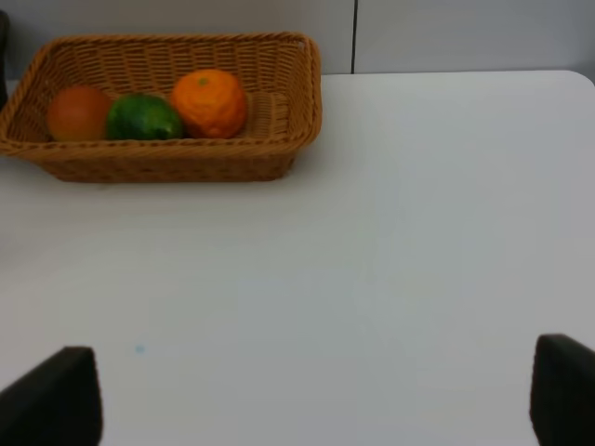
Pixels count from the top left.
Q: How distant is the spot at pixel (215, 428) from the tan basket at pixel (166, 161)? Give it in cm.
A: approximately 24.3cm
Q: Work out how far the tan basket at pixel (166, 161) is from the camera's viewpoint. Give it in cm.
A: approximately 51.1cm
Q: What's nearer the camera in this picture, the spot at pixel (19, 424) or the spot at pixel (52, 301)?
A: the spot at pixel (19, 424)
Q: Can you tell how far the spot at pixel (215, 428) is from the camera? Give it in cm.
A: approximately 38.5cm
